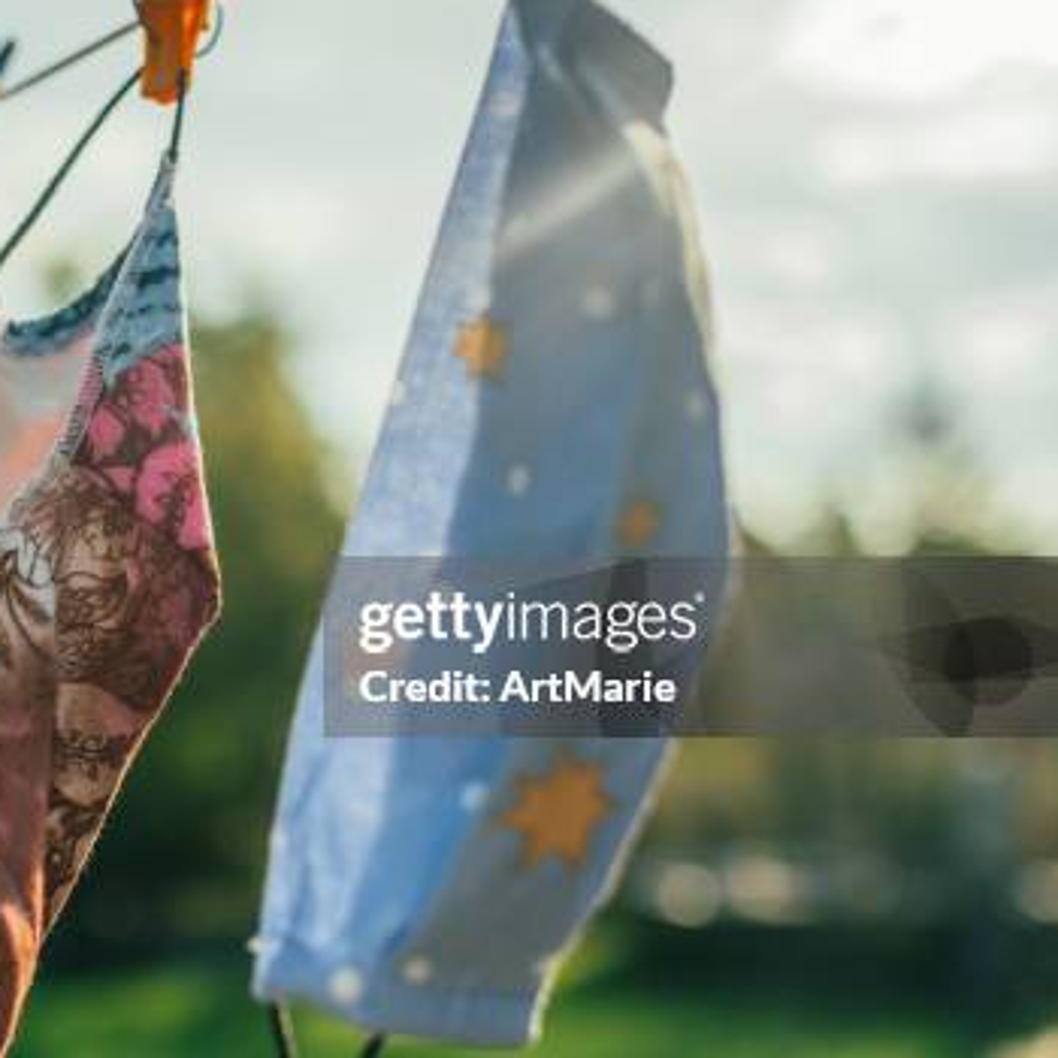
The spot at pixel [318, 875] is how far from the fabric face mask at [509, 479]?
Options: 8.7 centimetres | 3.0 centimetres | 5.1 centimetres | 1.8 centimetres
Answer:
8.7 centimetres
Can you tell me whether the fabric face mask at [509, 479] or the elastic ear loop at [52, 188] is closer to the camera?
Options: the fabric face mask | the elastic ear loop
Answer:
the fabric face mask
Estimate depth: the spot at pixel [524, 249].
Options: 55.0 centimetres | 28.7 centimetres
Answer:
55.0 centimetres
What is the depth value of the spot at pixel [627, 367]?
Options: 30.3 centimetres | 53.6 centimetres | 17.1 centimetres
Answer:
53.6 centimetres
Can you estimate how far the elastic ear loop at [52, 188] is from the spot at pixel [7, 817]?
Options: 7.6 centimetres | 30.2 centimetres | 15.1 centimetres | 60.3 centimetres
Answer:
15.1 centimetres
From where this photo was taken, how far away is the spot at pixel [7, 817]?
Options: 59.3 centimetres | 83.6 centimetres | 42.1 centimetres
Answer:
59.3 centimetres
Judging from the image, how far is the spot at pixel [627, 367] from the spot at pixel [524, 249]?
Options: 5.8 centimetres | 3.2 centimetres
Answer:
3.2 centimetres
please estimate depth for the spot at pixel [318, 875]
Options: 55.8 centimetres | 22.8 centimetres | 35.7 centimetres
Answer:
55.8 centimetres
